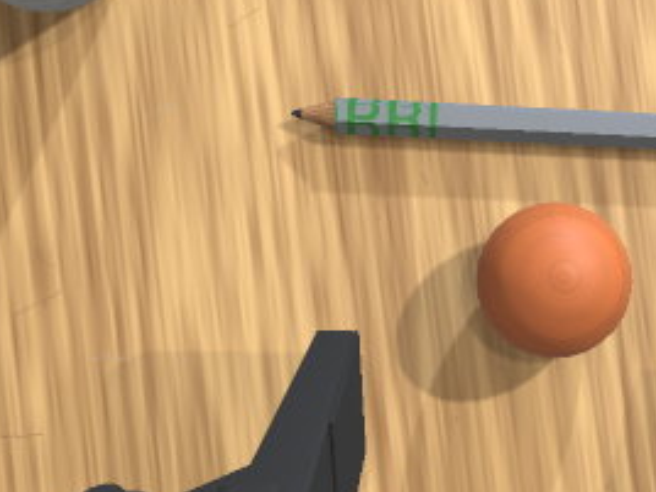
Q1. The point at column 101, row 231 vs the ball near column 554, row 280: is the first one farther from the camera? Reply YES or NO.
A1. YES

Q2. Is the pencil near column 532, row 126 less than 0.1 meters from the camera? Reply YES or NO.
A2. NO

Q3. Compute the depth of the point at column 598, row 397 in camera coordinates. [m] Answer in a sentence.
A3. Along the camera's viewing axis, the point at column 598, row 397 is 0.244 meters out.

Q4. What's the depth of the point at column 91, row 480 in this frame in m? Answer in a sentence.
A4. The photo places the point at column 91, row 480 at a depth of 0.257 meters.

